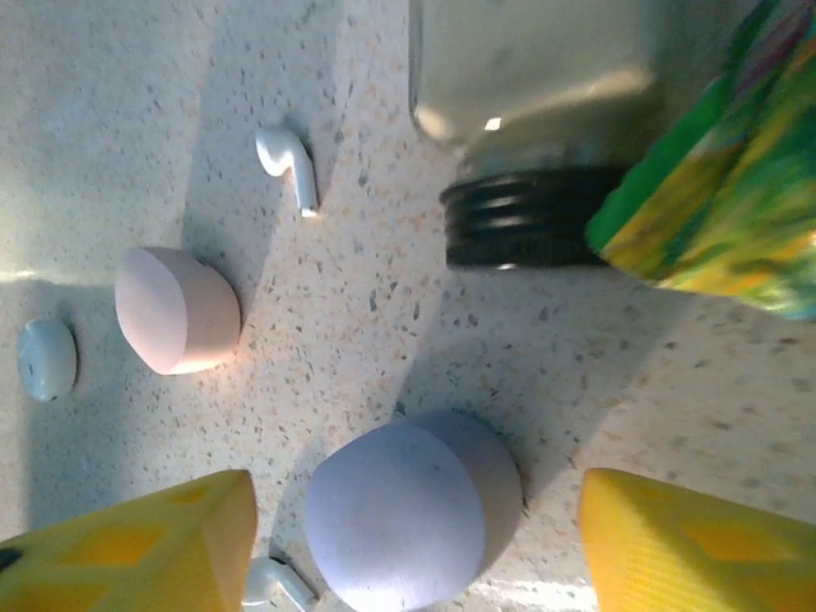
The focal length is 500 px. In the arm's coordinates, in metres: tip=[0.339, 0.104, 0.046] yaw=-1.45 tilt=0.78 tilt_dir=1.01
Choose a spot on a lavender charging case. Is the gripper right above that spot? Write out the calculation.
Lavender charging case: pixel (408, 509)
Spot straight below the gripper: (455, 477)
Error right in the image: about -0.011 m
Error up in the image: about -0.009 m
Image right, in the arm's axes = (cos(yaw), sin(yaw)) = (cos(-1.45), sin(-1.45)) = (0.121, -0.993)
Image up, in the arm's axes = (-sin(yaw), cos(yaw)) = (0.993, 0.121)
Move = error right * image right + error up * image up = -0.011 * (0.121, -0.993) + (-0.009) * (0.993, 0.121) = (-0.010, 0.010) m
Goal = tip + move = (0.339, 0.104) + (-0.010, 0.010) = (0.329, 0.114) m
Distance to move = sqrt((-0.010)^2 + 0.010^2) = 0.014 m
Lined up (within 0.02 m)? 0.014 < 0.02, so yes
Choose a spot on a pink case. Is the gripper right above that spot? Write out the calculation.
Pink case: pixel (179, 309)
Spot straight below the gripper: (455, 477)
Error right in the image: about -0.112 m
Error up in the image: about 0.036 m
Image right, in the arm's axes = (cos(yaw), sin(yaw)) = (cos(-1.45), sin(-1.45)) = (0.121, -0.993)
Image up, in the arm's axes = (-sin(yaw), cos(yaw)) = (0.993, 0.121)
Move = error right * image right + error up * image up = -0.112 * (0.121, -0.993) + 0.036 * (0.993, 0.121) = (0.022, 0.116) m
Goal = tip + move = (0.339, 0.104) + (0.022, 0.116) = (0.361, 0.220) m
Distance to move = sqrt(0.022^2 + 0.116^2) = 0.118 m
Lined up (within 0.02 m)? 0.118 >= 0.02, so no
